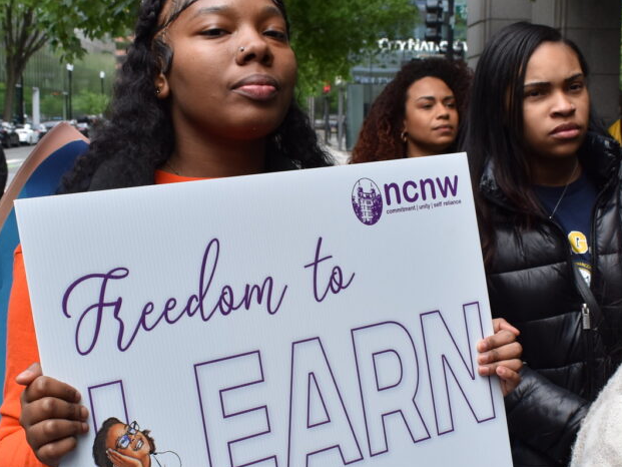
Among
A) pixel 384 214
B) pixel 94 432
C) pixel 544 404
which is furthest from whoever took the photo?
pixel 544 404

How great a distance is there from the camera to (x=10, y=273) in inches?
80.1

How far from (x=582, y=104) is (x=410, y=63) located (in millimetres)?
2213

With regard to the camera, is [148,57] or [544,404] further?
[544,404]

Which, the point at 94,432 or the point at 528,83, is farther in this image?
the point at 528,83

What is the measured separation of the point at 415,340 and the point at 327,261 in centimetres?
24

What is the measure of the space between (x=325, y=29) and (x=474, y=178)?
1004 centimetres

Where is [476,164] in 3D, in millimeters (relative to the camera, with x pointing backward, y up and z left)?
(-2637, 201, -485)

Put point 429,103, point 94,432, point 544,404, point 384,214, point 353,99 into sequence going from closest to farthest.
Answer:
1. point 94,432
2. point 384,214
3. point 544,404
4. point 429,103
5. point 353,99

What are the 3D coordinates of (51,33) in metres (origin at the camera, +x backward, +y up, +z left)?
(-7.84, 1.75, 2.27)

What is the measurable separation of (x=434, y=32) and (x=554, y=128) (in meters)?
14.7

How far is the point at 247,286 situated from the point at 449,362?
459 mm

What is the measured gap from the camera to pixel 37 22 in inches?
328

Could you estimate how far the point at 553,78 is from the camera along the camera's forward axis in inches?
99.3

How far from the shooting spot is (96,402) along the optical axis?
1.45 metres

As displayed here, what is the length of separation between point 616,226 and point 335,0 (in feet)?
32.2

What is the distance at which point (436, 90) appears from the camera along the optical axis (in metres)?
4.34

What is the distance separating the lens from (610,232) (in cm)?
243

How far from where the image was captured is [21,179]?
202cm

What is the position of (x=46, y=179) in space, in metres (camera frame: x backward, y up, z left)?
(-2.06, 0.12, 0.61)

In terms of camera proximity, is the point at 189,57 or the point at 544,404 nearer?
the point at 189,57

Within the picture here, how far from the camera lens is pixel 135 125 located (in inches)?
74.3

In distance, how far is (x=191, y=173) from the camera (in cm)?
191
